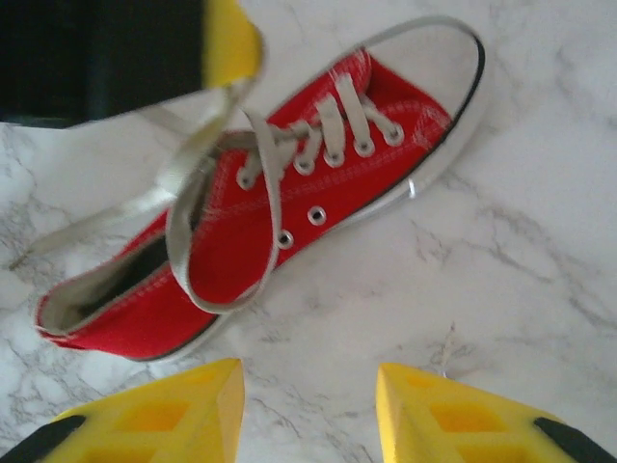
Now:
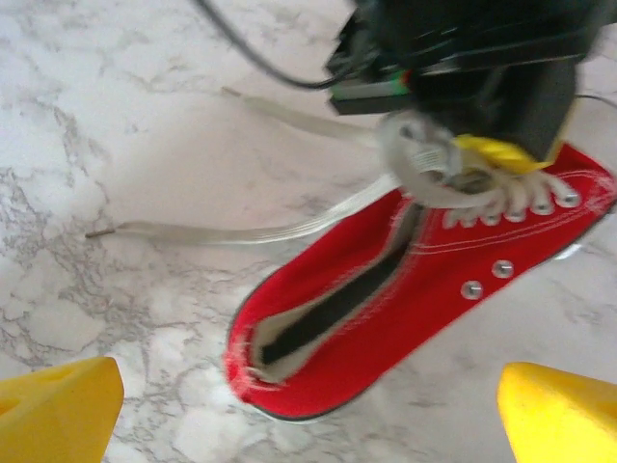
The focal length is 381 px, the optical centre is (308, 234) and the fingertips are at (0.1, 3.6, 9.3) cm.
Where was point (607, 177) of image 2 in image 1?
[434, 107]
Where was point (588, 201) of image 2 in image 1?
[414, 134]
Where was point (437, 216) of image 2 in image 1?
[227, 177]
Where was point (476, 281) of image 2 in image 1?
[288, 231]
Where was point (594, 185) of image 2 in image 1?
[420, 117]
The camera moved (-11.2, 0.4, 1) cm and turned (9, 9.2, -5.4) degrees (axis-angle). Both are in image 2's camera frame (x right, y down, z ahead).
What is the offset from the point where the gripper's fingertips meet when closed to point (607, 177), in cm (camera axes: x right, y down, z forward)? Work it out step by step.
Same point in image 1: (434, 107)
Lens distortion: small
With the camera's turn undone = (434, 107) rotated by (-9, -9.2, 5.4) degrees = (374, 183)
Shift in x = 374 − 607 = -233 px
Pixels from centre = 374 − 308 = 66 px
Depth = (focal length × move right − pixels from centre × move ahead) / shift = (381 × (-11.2) − 66 × 1) / (-233) = (-4267.2 − 66) / (-233) = -4333.2 / (-233) = 18.6 cm
Right of the camera ≈ 14.8 cm
Down from the camera ≈ -2.8 cm
Offset = (right, down, depth) − fingertips = (14.8, -2.8, 18.6) − (0.1, 3.6, 9.3) = (14.7, -6.4, 9.3) cm
Between the fingers? no
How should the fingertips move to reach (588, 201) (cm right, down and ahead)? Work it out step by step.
Same point in image 1: (414, 134)
Lens distortion: small
With the camera's turn undone = (414, 134) rotated by (-9, -9.2, 5.4) degrees = (354, 205)
Shift in x = 354 − 588 = -234 px
Pixels from centre = 354 − 308 = 46 px
Depth = (focal length × move right − pixels from centre × move ahead) / shift = (381 × (-11.2) − 46 × 1) / (-234) = (-4267.2 − 46) / (-234) = -4313.2 / (-234) = 18.4 cm
Right of the camera ≈ 13.7 cm
Down from the camera ≈ -1.7 cm
Offset = (right, down, depth) − fingertips = (13.7, -1.7, 18.4) − (0.1, 3.6, 9.3) = (13.6, -5.3, 9.1) cm
Between the fingers? no
